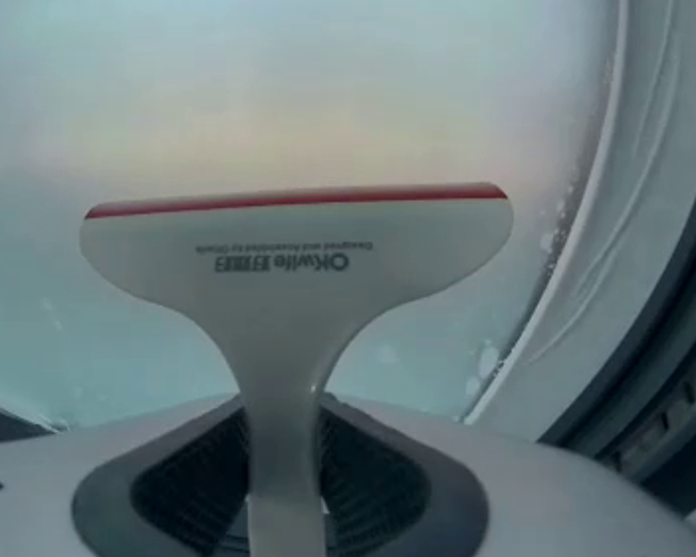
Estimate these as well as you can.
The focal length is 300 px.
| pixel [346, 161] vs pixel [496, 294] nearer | pixel [346, 161] |
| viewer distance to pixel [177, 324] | 5.6 in |
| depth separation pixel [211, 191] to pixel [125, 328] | 1.5 in |
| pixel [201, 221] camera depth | 3.5 in |
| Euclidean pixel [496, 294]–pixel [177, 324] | 6.3 in |
